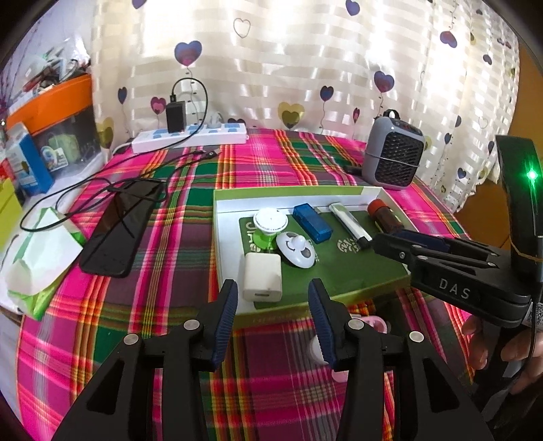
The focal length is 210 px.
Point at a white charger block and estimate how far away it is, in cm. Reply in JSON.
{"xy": [263, 281], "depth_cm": 16.7}
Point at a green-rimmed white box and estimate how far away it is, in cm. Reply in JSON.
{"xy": [353, 274], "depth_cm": 20.6}
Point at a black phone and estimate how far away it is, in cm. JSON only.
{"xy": [110, 251], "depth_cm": 17.9}
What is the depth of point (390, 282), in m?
0.164
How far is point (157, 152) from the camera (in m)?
0.360
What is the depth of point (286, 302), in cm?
17.7
